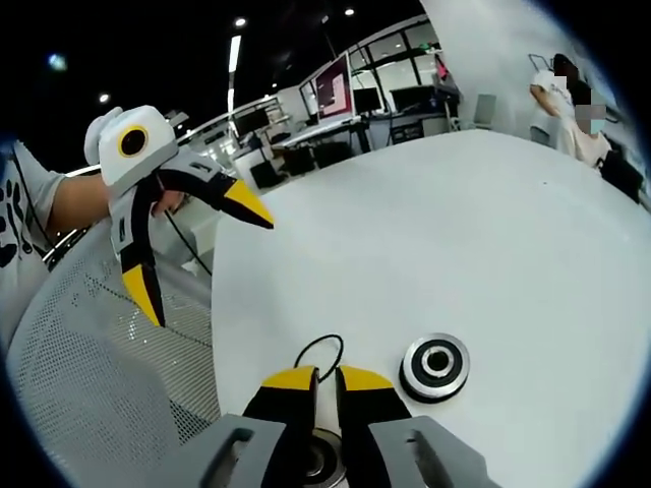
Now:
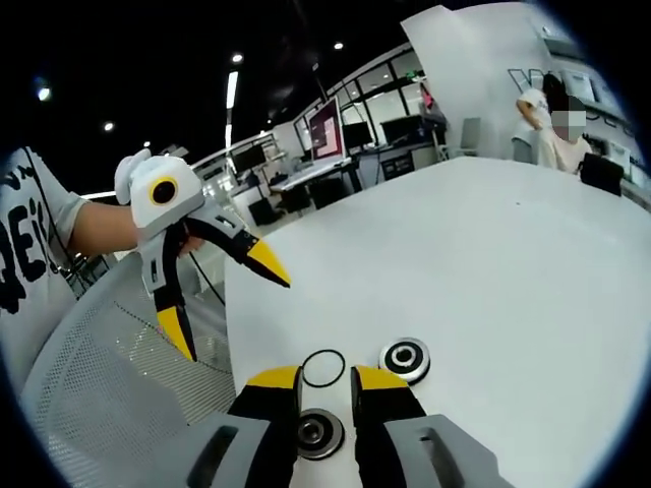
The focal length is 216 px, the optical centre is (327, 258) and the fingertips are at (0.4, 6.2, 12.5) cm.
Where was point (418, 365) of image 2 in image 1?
[456, 376]
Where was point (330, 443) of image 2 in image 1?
[334, 476]
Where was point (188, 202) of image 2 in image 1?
[161, 152]
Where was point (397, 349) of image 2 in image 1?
[429, 350]
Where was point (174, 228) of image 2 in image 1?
[146, 182]
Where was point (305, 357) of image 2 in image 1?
[308, 341]
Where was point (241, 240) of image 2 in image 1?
[217, 182]
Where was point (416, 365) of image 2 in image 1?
[453, 376]
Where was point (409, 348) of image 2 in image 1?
[445, 350]
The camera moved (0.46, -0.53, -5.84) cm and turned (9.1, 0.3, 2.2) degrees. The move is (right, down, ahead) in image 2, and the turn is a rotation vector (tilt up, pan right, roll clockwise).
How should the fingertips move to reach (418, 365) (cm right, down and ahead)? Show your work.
Same point in image 1: (456, 376)
Lens distortion: too large to triangulate
Depth ≈ 13.9 cm
Right of the camera ≈ 6.9 cm
Down from the camera ≈ 8.1 cm
From the fingertips = (right, down, depth) - fingertips = (6.9, 8.1, 13.9) - (0.4, 6.2, 12.5) = (6.5, 1.9, 1.4) cm
Between the fingers? no
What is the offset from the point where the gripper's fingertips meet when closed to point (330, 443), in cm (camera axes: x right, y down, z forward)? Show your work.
Same point in image 1: (334, 476)
Lens distortion: too large to triangulate
Depth ≈ 10.5 cm
Right of the camera ≈ 0.2 cm
Down from the camera ≈ 12.4 cm
From the fingertips = (right, down, depth) - fingertips = (0.2, 12.4, 10.5) - (0.4, 6.2, 12.5) = (-0.2, 6.2, -2.0) cm
Between the fingers? no
